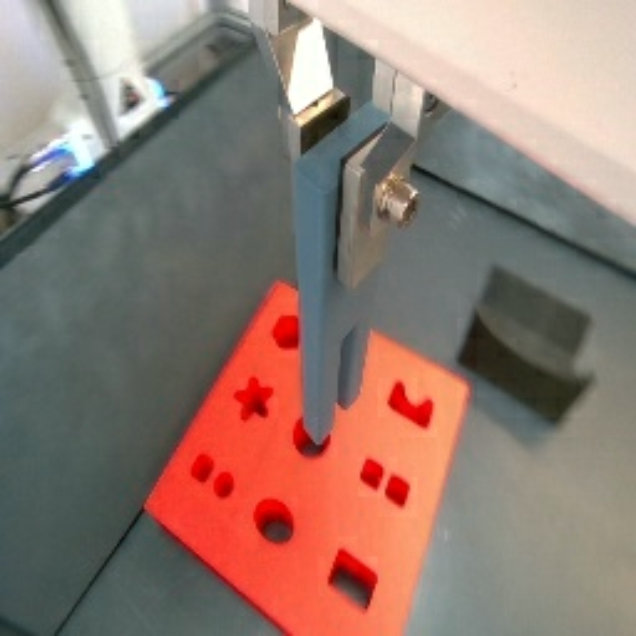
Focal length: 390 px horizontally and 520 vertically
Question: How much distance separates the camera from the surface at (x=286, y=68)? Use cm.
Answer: 11.3 cm

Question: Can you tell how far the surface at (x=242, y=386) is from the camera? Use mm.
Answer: 401 mm

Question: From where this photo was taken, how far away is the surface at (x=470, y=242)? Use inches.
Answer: 22.0 in

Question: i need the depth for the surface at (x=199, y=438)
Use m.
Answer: 0.376 m

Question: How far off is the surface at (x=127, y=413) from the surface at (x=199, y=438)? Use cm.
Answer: 7.7 cm

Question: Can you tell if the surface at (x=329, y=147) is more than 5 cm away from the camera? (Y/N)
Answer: Y

